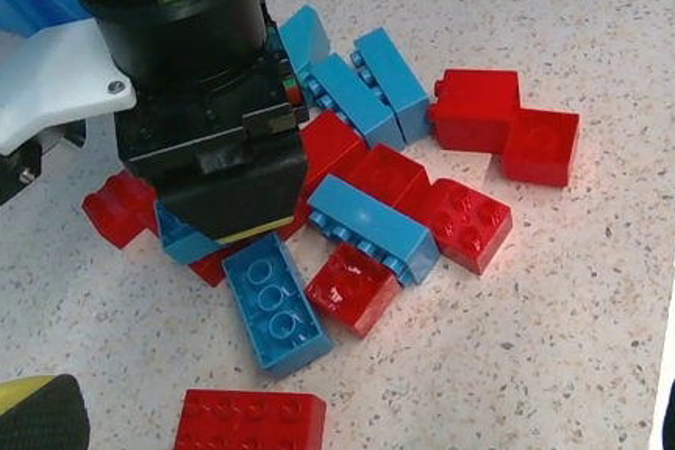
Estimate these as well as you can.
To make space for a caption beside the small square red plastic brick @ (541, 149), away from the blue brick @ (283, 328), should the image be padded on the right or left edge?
right
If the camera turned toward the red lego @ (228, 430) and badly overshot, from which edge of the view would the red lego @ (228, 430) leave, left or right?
right
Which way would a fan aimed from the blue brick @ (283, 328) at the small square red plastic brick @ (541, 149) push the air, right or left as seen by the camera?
right
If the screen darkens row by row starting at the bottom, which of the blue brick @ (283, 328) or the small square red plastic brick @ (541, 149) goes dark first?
the blue brick
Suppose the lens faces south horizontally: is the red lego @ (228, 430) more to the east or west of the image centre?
east
